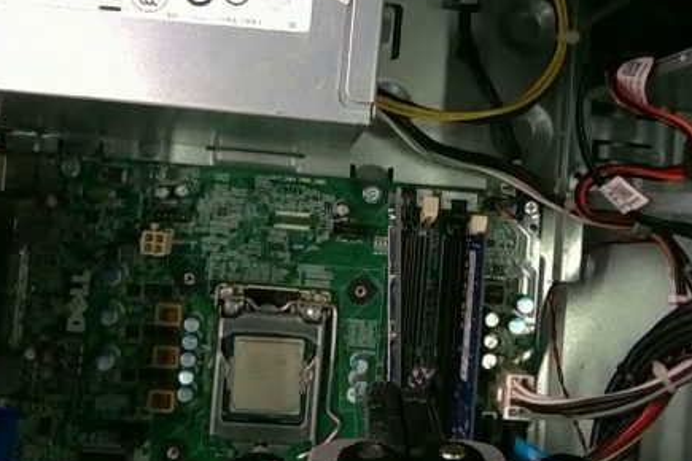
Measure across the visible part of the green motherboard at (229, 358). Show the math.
Physical span ≈ 16.3 cm
Edge pixels: (8, 344), (384, 369)
Apparent span = sqrt((384 - 8)^2 + (369 - 344)^2) = 377 px
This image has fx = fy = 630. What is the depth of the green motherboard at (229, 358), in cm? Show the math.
Depth = focal length * physical span / apparent span = 630 * 16.3 / 377 = 27.2 cm
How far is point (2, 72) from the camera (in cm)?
13.6
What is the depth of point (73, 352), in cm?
27.0
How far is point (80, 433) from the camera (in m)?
0.268
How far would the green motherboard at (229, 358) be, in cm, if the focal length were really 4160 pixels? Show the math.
Depth = focal length * physical span / apparent span = 4160 * 16.3 / 377 = 179.9 cm
